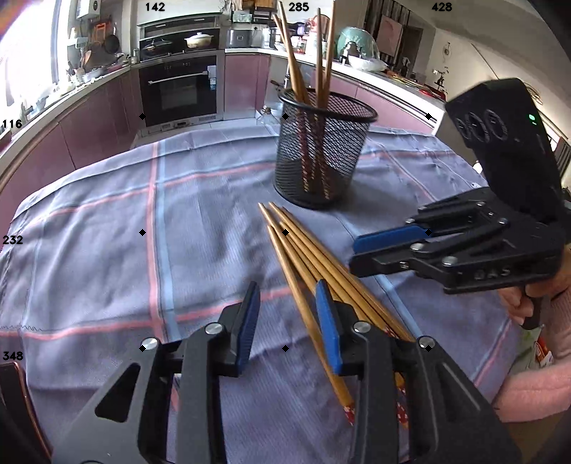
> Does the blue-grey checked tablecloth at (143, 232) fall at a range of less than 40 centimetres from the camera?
Yes.
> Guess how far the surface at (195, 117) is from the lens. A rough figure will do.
About 193 centimetres.
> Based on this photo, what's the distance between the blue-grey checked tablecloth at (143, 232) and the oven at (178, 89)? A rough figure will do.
About 220 centimetres.
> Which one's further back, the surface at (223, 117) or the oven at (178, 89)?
The surface at (223, 117).
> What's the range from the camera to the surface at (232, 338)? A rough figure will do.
About 8 centimetres.
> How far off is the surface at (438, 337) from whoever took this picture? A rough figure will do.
About 13 centimetres.
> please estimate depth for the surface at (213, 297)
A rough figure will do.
About 14 centimetres.
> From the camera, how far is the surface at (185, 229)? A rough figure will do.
About 17 centimetres.
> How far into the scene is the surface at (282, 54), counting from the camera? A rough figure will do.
About 125 centimetres.
